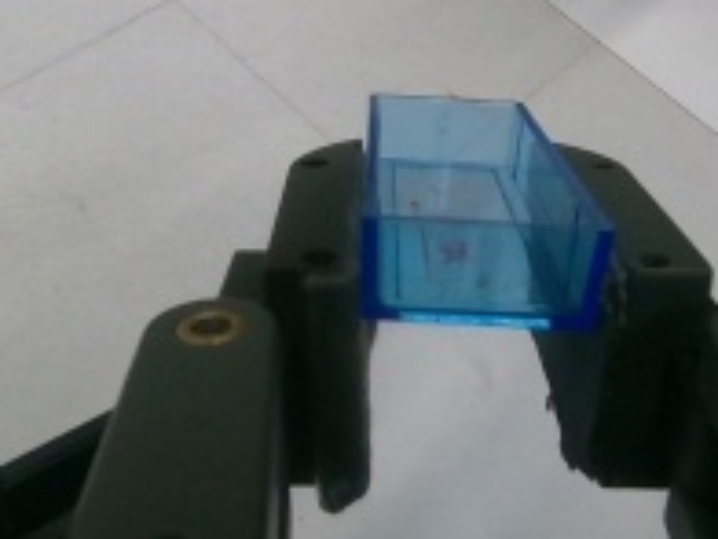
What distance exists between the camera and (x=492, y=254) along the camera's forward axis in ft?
0.292

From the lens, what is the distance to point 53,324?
183 millimetres

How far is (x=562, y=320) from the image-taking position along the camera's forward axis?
90 millimetres

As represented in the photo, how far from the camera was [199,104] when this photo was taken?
0.714 feet

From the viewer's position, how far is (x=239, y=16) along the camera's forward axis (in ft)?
0.771

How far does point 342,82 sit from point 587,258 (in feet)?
0.501

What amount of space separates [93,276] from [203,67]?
7.0 centimetres

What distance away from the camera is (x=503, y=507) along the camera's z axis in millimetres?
172

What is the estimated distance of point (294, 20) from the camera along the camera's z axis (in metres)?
0.236

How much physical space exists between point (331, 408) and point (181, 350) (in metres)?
0.019

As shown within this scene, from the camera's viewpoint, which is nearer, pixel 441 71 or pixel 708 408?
pixel 708 408

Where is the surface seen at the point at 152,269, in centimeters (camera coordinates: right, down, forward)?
(-4.9, 0.0, 19.2)

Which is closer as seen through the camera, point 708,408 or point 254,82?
point 708,408

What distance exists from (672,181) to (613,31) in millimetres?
57

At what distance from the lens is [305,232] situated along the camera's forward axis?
92mm

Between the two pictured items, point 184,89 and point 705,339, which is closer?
point 705,339

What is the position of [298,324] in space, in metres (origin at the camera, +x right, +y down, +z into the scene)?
(-0.006, 0.006, 0.085)
